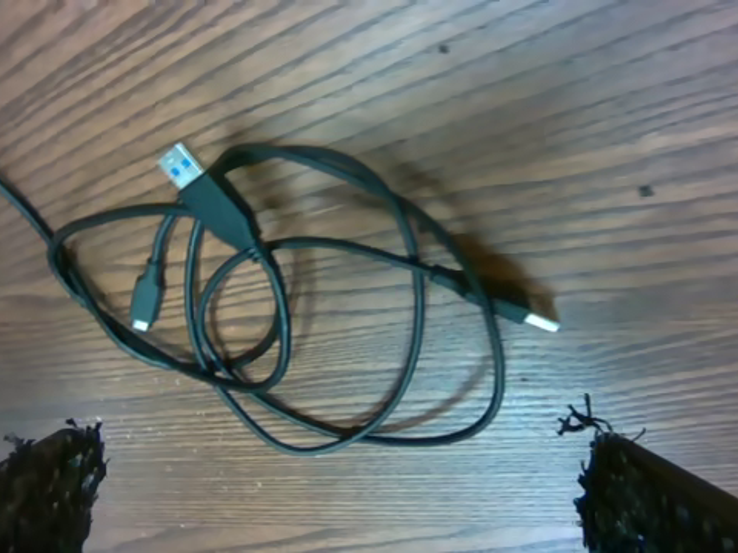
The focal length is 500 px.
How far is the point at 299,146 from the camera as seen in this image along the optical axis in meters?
0.190

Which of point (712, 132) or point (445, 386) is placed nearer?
point (712, 132)

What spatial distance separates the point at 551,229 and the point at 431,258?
4.5 centimetres

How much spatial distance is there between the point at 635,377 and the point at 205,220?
170 millimetres

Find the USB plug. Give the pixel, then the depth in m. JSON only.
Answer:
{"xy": [179, 160], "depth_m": 0.159}

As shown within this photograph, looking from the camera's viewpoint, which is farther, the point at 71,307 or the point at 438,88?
the point at 71,307

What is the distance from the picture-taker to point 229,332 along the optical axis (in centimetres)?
22.9

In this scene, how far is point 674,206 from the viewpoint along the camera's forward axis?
17.0 cm

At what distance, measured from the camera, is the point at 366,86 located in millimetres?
177

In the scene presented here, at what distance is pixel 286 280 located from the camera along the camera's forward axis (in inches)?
8.37

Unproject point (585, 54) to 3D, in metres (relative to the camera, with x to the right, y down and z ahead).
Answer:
(0.068, -0.070, 0.160)

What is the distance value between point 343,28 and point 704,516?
0.166 m

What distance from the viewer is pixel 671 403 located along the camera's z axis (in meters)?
0.195

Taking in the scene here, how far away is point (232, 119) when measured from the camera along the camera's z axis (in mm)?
192

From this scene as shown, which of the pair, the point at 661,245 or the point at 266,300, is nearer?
the point at 661,245

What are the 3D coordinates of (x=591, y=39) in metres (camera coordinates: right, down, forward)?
(0.069, -0.074, 0.158)

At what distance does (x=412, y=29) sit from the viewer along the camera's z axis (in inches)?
6.59
